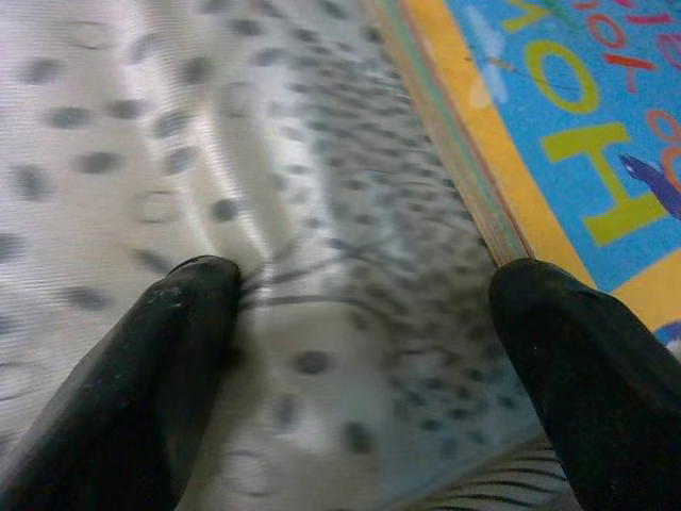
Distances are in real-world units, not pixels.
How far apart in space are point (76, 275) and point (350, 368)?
58mm

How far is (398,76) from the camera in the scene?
0.12 metres

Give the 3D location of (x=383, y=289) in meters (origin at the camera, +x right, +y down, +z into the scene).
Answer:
(0.009, 0.008, 0.100)

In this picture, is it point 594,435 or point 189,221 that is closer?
point 594,435

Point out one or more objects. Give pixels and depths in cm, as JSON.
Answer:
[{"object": "book", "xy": [575, 118], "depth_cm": 13.0}]

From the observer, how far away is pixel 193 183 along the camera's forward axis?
98 millimetres

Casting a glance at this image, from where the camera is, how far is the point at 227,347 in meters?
0.09

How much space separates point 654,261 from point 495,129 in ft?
0.19

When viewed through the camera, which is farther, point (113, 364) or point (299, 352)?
point (299, 352)

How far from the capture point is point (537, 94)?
128mm

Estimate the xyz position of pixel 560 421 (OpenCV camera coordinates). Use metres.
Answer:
(0.037, 0.028, 0.073)

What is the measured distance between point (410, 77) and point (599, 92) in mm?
65

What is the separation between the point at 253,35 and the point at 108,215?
0.06m

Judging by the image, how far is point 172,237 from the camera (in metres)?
0.10

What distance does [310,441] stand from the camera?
0.08 meters

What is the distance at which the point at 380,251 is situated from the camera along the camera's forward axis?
10.2cm

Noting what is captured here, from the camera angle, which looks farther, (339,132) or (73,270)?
(339,132)

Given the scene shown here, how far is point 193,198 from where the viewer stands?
98mm
